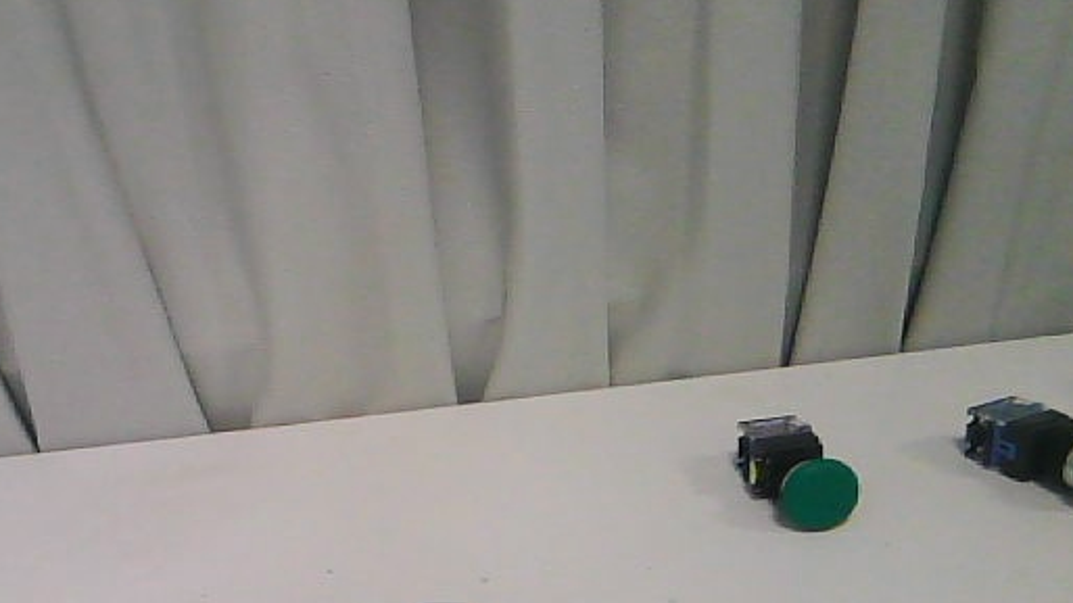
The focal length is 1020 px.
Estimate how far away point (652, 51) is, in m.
0.588
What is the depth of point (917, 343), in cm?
69.6
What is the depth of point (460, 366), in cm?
68.1
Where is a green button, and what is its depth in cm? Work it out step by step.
Location: (821, 487)
Edge pixels: (819, 460), (819, 528)
Apparent span = 528 - 460 = 68 px
Physical span: about 3.5 cm
Distance from the camera = focal length * physical span / apparent span = 1020 * 3.5 / 68 = 52.5 cm
